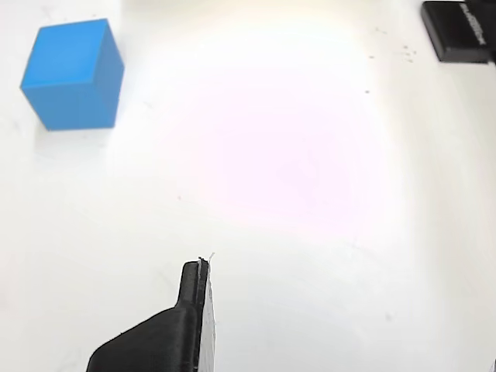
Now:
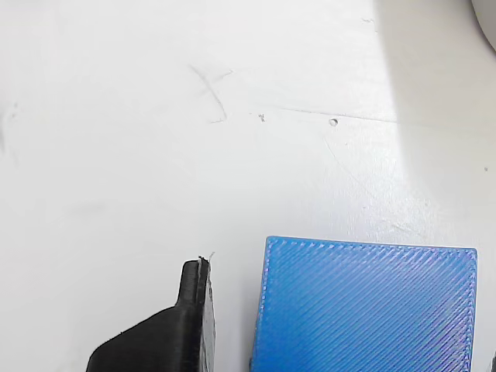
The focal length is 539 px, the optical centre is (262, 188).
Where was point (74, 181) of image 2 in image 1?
out of view
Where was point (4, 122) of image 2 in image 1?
out of view
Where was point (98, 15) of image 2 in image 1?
out of view
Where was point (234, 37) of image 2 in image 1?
out of view
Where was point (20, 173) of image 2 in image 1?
out of view
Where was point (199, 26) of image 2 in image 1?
out of view
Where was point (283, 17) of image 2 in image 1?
out of view
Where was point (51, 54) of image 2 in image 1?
out of view
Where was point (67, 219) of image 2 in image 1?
out of view
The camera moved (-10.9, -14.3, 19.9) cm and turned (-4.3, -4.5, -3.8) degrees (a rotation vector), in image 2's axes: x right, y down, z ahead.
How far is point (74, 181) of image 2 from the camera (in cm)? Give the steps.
Match in image 1: out of view, so can't triangulate
Estimated depth ≈ 16.6 cm
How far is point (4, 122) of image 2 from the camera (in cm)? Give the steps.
Match in image 1: out of view, so can't triangulate
Estimated depth ≈ 17.6 cm
